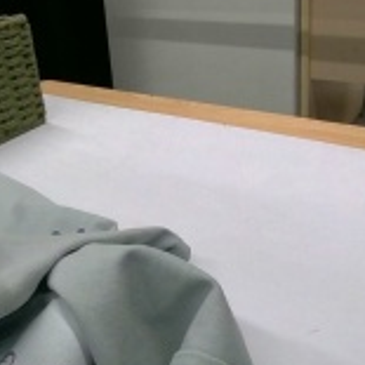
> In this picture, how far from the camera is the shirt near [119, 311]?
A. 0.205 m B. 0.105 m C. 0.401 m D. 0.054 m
A.
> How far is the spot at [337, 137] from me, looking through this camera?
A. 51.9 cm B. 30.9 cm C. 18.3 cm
A.
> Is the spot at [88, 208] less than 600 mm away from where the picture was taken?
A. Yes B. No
A.
